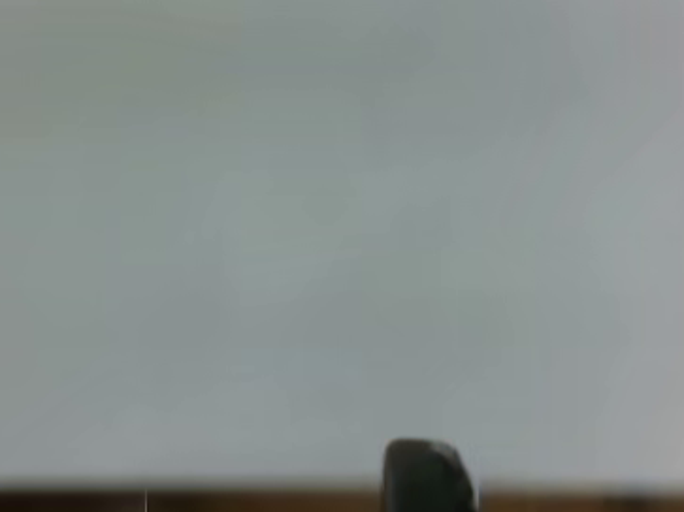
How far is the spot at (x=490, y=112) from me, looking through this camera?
about 459 mm
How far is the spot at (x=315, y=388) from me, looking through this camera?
about 437 mm
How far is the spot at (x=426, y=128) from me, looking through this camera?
about 457 mm
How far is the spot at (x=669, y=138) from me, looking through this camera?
about 460 mm
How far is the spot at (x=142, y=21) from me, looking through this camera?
about 460 mm
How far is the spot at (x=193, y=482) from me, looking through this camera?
about 426 mm
